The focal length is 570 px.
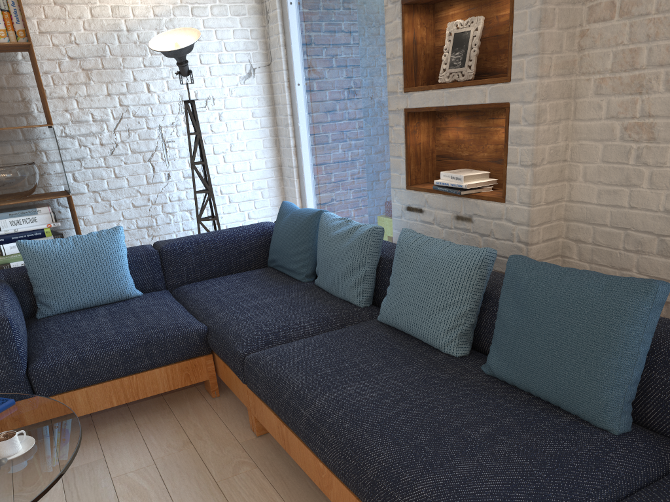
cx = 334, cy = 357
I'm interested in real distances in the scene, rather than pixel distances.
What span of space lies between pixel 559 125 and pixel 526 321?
2.83 ft

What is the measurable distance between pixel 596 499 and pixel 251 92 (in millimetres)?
3858

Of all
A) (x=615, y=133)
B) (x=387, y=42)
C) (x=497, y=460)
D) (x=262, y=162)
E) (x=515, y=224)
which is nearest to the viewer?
(x=497, y=460)

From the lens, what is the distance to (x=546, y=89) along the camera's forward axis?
6.65 feet

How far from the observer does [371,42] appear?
323 centimetres

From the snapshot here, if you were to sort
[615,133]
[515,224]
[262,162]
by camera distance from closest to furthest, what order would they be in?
[615,133] → [515,224] → [262,162]

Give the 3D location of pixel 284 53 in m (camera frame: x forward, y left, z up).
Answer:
(4.02, 0.35, 2.14)

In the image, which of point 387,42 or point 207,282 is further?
point 207,282

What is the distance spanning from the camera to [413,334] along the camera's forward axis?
2.25 metres

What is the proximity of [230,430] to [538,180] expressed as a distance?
5.42ft

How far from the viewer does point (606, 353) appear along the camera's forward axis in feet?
5.07

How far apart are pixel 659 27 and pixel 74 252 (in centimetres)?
268

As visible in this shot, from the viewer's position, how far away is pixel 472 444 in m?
1.56

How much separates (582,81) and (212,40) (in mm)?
2878

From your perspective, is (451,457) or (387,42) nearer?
(451,457)

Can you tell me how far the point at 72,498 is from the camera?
2.20 metres

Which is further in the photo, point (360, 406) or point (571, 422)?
point (360, 406)

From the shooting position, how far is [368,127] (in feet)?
11.4

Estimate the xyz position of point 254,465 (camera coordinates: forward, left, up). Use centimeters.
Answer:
(231, 33, -44)

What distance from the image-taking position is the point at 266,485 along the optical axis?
2178mm

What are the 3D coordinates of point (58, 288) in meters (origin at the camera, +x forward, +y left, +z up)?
(2.94, 1.43, 0.35)

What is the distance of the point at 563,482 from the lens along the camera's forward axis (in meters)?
1.41

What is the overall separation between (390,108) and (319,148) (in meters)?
1.37
